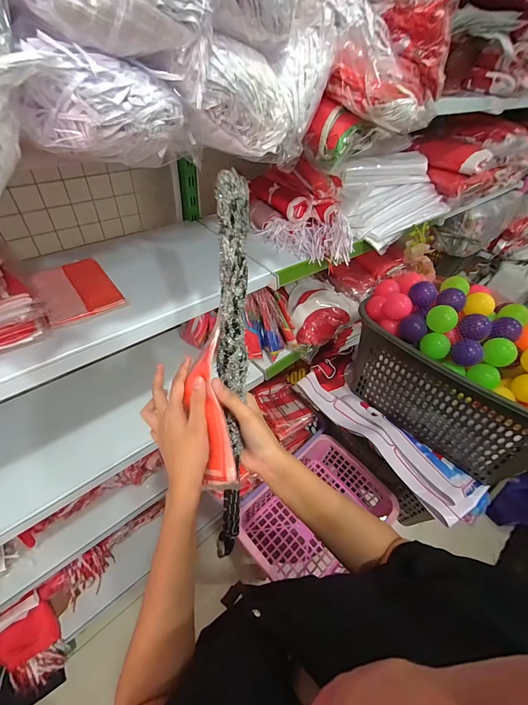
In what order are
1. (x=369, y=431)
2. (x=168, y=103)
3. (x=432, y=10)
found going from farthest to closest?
(x=369, y=431), (x=432, y=10), (x=168, y=103)

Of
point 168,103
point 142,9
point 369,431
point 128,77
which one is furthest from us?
point 369,431

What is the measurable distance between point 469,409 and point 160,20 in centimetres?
77.8

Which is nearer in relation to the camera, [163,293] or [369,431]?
[163,293]

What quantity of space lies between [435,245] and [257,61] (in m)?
1.413

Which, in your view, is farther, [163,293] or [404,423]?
[404,423]

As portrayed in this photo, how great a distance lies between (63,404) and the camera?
0.811 meters

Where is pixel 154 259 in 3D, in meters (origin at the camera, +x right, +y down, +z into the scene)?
(-0.257, -0.217, 0.721)

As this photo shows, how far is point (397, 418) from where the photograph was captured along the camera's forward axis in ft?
2.791

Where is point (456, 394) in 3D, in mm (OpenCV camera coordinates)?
(418, 91, 669)

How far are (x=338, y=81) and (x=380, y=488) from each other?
0.937m

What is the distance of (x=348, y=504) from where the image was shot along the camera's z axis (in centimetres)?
39.5

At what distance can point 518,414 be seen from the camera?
58.4cm

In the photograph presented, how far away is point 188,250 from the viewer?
75.2cm

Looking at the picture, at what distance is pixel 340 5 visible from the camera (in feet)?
1.250

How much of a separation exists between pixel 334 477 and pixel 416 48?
106.0cm

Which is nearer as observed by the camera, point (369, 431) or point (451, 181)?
point (369, 431)

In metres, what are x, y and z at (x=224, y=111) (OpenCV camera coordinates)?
(-0.042, -0.256, 0.328)

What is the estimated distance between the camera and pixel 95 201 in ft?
2.387

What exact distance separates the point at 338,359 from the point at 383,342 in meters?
0.274

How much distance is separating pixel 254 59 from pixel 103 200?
55.8cm

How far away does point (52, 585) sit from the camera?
1019 mm

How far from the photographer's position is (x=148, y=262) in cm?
71.4
